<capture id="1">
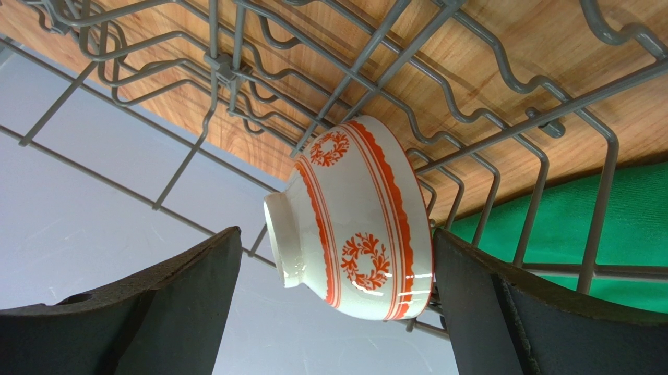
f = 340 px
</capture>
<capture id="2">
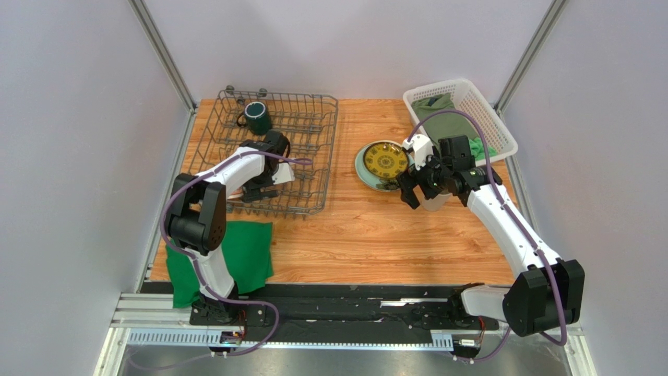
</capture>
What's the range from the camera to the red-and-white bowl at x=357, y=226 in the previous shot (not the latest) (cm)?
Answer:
Around 14.2 cm
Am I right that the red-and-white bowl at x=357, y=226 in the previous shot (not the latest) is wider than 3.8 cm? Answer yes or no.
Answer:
Yes
